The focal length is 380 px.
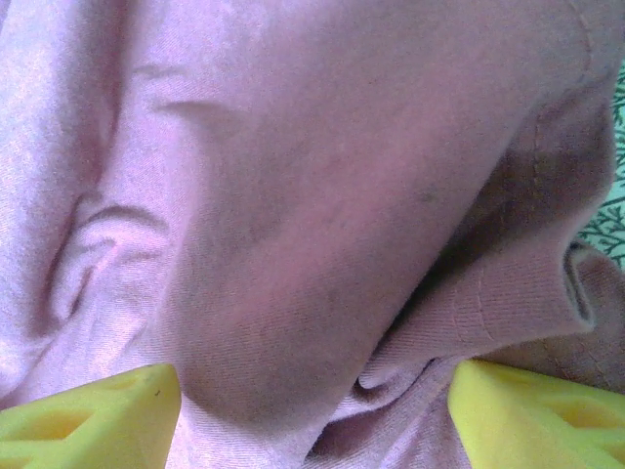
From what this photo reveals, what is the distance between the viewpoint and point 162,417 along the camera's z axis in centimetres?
8.3

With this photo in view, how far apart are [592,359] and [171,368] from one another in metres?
0.091

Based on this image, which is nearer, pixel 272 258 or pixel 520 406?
pixel 520 406

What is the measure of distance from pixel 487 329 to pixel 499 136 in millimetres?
40

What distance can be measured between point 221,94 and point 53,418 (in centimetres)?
9.0

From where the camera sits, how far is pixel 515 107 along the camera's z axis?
77 mm

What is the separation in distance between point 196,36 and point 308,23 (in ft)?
0.123

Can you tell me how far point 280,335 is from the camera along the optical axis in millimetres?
90

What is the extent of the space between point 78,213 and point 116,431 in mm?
95

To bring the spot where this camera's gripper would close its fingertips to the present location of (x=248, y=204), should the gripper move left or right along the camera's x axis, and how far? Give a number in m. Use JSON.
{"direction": "left", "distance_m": 0.020}

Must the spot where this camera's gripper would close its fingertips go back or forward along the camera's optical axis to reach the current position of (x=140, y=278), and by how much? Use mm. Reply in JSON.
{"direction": "forward", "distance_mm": 36}

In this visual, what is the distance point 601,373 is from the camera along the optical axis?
76 mm

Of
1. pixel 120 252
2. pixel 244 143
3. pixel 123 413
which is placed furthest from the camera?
pixel 120 252

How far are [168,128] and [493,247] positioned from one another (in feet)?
0.330

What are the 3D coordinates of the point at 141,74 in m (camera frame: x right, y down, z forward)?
(-0.057, -0.052, 0.124)

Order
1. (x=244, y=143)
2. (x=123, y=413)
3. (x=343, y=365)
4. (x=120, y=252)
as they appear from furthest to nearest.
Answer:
1. (x=120, y=252)
2. (x=244, y=143)
3. (x=343, y=365)
4. (x=123, y=413)

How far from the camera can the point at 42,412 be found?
0.068 metres

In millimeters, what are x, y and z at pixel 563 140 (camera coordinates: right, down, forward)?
(51, -19, 78)

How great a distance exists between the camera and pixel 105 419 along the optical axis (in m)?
0.065

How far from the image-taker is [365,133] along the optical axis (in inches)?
3.67

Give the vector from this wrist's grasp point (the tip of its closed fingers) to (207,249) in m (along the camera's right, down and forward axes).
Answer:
(-0.032, -0.031, 0.014)

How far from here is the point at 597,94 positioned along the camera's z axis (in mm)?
75

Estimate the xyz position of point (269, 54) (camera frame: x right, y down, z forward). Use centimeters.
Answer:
(-1.3, -5.1, 10.7)

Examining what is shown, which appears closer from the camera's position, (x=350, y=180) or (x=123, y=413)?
(x=123, y=413)

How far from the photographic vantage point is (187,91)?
118 mm

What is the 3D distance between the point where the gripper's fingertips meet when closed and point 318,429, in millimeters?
14

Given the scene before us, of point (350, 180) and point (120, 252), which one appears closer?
point (350, 180)
